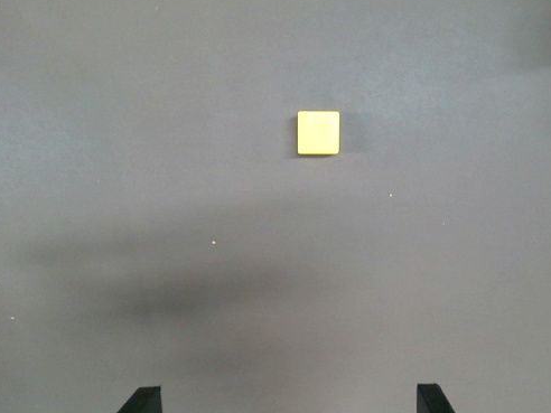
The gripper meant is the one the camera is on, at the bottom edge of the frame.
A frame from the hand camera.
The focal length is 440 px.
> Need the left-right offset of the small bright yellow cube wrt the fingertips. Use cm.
Estimate: 1.6 cm right.
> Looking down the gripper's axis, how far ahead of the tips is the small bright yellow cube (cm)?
Estimated 36.9 cm.
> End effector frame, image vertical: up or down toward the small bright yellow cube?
That's a move up.
